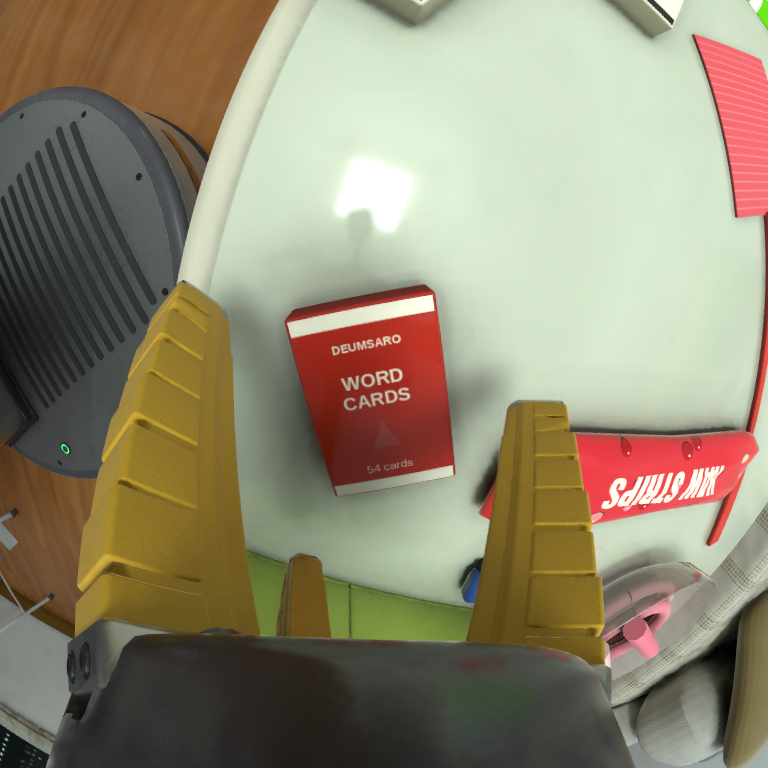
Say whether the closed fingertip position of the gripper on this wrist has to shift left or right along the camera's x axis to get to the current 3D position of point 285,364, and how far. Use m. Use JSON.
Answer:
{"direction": "left", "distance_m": 0.031}

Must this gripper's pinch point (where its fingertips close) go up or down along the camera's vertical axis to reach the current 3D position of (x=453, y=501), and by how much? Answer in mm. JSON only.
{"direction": "down", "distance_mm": 45}

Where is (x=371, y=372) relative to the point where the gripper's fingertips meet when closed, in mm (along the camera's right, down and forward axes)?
(9, -28, 17)

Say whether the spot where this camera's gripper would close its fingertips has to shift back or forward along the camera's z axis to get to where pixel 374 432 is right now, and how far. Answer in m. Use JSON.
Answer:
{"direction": "forward", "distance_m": 0.028}

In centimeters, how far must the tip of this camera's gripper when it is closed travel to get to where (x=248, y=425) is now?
7.1

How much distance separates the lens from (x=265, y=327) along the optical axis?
16.0 centimetres

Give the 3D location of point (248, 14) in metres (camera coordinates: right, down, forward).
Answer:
(-0.231, -0.631, 0.377)

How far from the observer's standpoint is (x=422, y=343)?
14.6 cm

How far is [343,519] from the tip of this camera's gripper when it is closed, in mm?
93

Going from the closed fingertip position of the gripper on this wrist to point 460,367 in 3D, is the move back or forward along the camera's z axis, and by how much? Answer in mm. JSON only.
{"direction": "forward", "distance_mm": 41}

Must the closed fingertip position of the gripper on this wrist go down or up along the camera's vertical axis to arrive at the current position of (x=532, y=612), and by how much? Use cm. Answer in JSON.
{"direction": "down", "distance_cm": 1.7}

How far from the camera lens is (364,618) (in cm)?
20.8

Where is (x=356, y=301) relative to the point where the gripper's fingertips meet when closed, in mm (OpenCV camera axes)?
(3, -56, 11)

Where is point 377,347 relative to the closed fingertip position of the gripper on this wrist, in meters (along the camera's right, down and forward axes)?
(0.012, -0.038, 0.013)

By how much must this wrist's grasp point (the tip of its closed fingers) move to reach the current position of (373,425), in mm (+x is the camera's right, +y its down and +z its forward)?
(10, -6, 27)

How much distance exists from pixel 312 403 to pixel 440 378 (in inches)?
2.14

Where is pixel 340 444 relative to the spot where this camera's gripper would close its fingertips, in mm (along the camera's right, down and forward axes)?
(-5, 3, 30)

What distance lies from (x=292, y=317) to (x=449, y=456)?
0.307 ft

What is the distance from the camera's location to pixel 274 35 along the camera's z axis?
11.0 centimetres

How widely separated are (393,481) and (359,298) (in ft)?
0.282
